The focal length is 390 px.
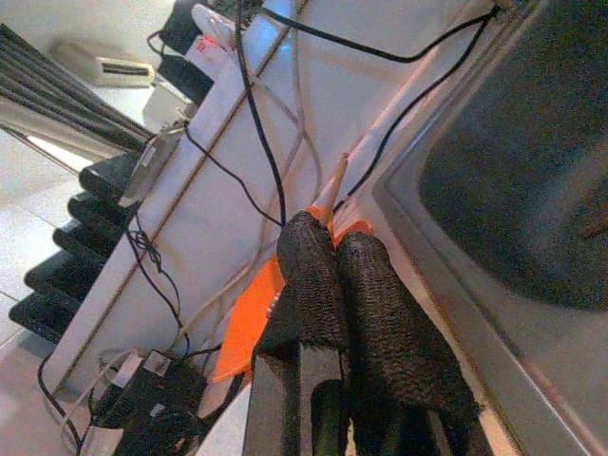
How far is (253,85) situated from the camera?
1.547 ft

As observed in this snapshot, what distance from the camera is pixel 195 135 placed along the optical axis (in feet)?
1.632

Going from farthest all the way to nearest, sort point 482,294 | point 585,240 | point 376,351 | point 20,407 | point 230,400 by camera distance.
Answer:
point 20,407 > point 230,400 > point 585,240 > point 482,294 > point 376,351

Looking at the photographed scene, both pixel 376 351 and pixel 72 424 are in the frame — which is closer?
pixel 376 351

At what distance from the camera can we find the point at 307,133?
506 mm

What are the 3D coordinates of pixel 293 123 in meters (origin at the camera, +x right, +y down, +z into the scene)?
(-0.021, -0.138, 0.498)

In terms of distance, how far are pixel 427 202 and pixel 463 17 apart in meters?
0.259

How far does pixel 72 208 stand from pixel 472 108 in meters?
0.589

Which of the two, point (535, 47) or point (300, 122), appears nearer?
point (535, 47)

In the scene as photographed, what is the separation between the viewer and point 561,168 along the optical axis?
1.388ft

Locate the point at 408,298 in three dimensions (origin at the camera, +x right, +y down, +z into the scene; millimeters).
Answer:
(18, 13, 71)

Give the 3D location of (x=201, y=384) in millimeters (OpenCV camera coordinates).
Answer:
(-165, 236, 587)

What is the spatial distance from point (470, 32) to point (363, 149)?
186 mm

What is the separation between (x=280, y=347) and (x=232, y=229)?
1.636 feet

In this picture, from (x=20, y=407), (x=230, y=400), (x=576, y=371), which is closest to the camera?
(x=576, y=371)

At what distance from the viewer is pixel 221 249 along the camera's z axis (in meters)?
0.563

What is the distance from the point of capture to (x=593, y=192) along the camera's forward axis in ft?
1.339

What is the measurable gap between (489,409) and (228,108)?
1.432 ft

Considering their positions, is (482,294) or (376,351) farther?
(482,294)

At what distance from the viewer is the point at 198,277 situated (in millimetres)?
584

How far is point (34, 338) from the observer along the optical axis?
27.58 inches

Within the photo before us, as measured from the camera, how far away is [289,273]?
0.079 meters

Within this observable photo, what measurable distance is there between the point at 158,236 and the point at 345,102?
1.086 feet
